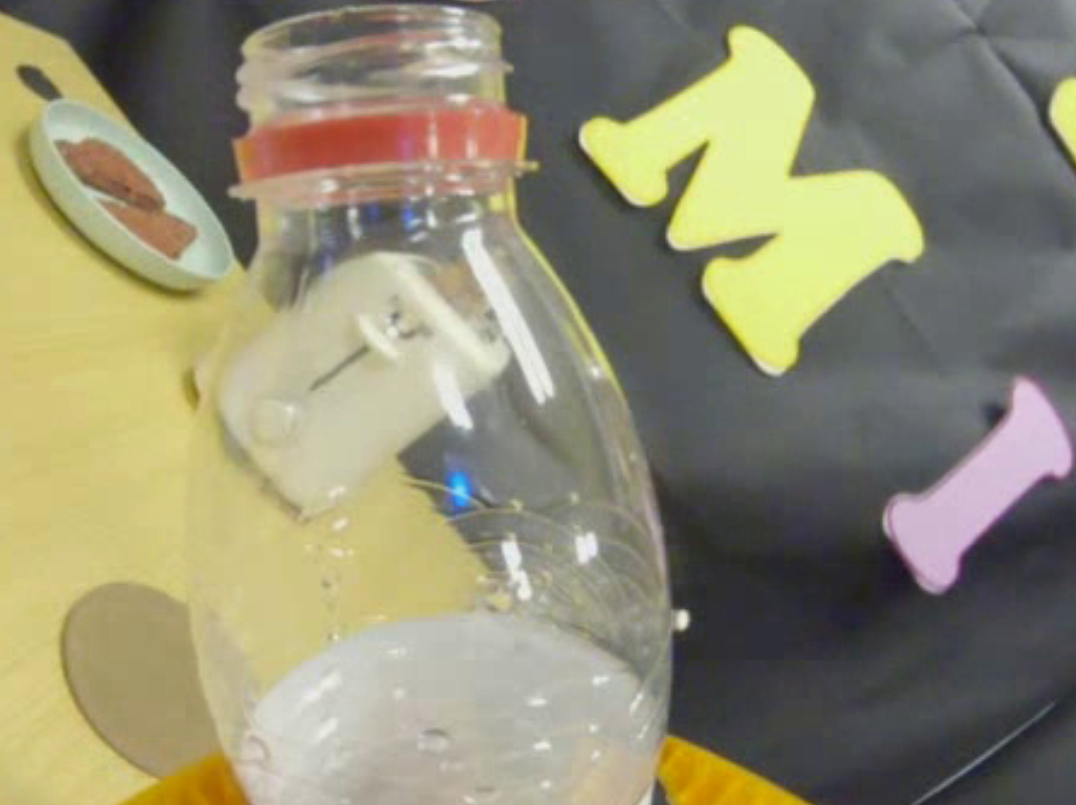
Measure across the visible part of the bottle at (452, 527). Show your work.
Real size ≈ 5.6 cm
Edge pixels: (189, 527), (657, 527)
Size in pixels = 657 - 189 = 468 px
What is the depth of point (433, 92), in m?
0.08
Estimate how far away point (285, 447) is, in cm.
8.2
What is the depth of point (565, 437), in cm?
8.6
